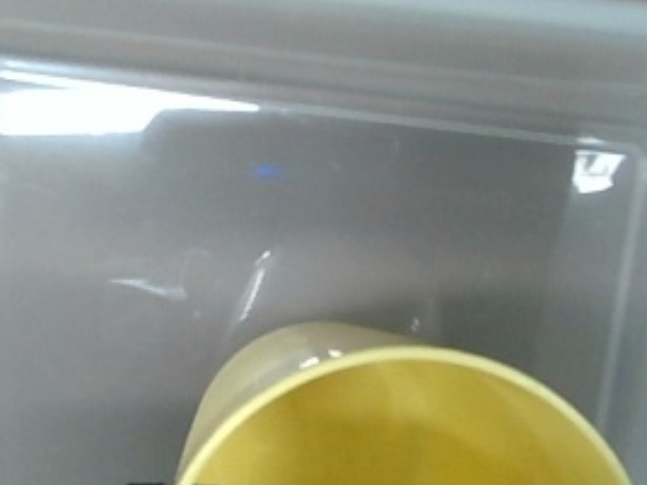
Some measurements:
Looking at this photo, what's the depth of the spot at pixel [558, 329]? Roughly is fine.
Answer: roughly 24cm
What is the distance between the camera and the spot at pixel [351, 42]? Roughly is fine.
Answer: roughly 23cm
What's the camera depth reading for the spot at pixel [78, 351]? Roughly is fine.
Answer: roughly 23cm
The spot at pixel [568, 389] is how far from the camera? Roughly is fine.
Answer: roughly 24cm
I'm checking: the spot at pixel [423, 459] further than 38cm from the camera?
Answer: no
